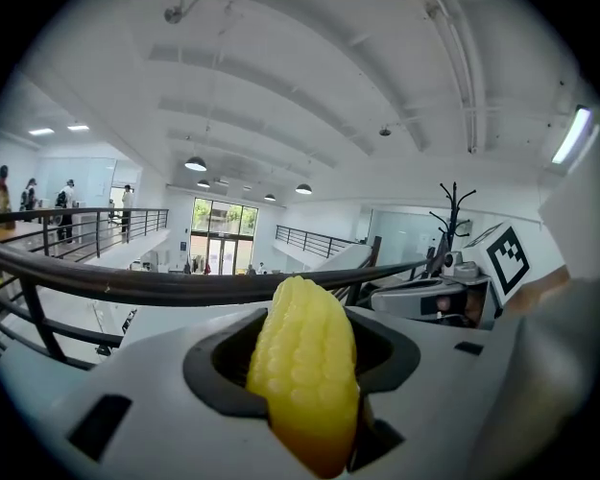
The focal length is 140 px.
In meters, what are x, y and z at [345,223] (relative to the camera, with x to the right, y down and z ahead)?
(1.585, -0.591, 4.948)

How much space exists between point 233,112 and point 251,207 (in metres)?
4.868

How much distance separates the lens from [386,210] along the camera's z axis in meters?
5.057

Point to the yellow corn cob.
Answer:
(300,346)

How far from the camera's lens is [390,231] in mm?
4928

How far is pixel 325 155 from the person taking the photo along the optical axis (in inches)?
170.90

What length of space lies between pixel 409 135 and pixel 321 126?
6.684ft

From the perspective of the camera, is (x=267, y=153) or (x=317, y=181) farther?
(x=317, y=181)

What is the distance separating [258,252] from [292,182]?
3.930 meters

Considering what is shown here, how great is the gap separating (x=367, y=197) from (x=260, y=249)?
18.518 ft

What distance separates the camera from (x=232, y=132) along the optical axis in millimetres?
3332

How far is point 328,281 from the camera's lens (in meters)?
0.587

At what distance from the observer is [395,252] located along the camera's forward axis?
4.726m

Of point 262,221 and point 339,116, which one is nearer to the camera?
point 339,116

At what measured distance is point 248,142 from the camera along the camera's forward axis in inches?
153.60

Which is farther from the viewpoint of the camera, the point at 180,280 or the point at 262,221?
the point at 262,221

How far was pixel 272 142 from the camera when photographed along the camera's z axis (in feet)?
12.595

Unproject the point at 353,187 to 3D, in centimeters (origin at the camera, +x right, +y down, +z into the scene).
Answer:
(177.6, -173.1, 447.3)
